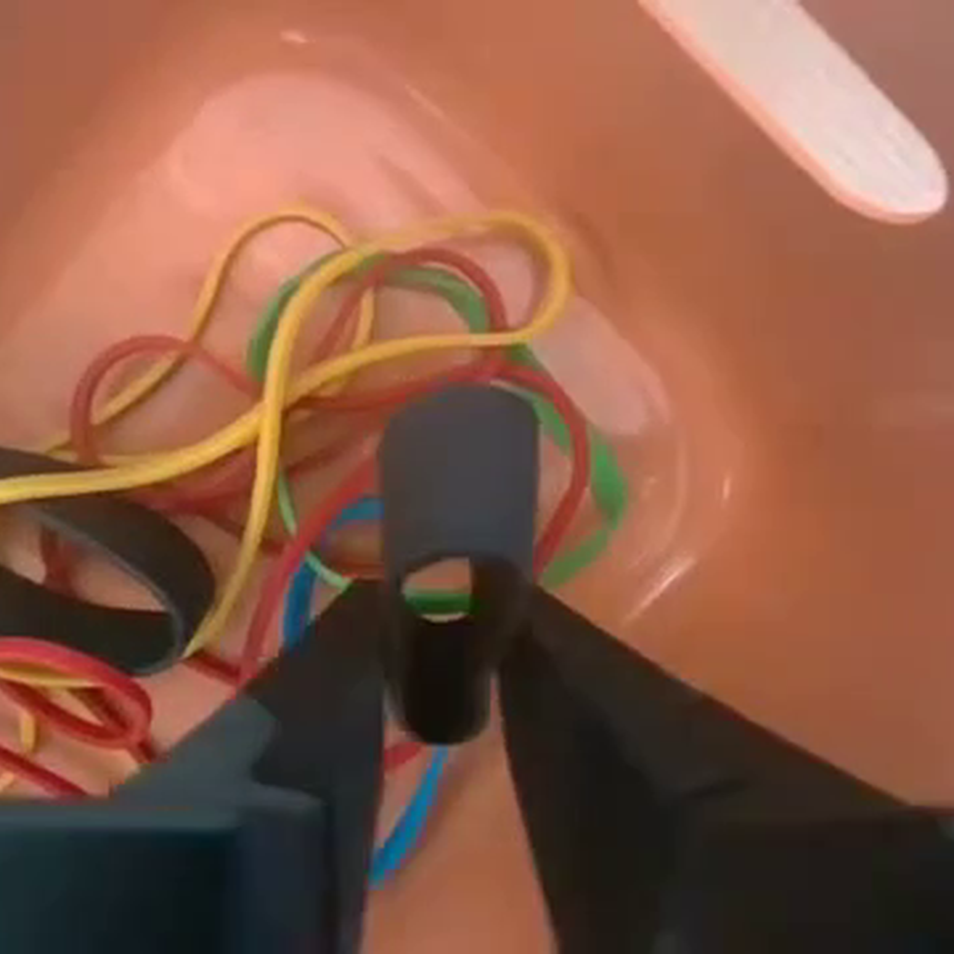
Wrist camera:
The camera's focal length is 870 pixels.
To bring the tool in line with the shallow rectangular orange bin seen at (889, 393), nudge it right.
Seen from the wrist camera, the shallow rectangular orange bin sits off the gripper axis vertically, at 3 centimetres up.
